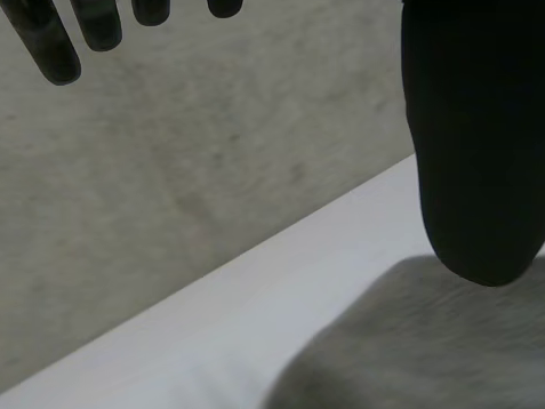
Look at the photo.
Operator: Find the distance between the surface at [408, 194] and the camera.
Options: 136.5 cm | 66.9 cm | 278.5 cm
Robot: 66.9 cm
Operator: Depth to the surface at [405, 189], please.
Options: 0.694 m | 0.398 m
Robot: 0.694 m
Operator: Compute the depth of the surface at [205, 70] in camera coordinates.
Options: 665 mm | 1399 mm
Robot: 665 mm
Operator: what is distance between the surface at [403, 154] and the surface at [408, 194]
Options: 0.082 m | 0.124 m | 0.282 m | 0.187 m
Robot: 0.187 m
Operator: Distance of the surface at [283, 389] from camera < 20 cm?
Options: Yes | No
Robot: No
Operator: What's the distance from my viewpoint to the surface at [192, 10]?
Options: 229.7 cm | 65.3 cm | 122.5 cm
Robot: 65.3 cm
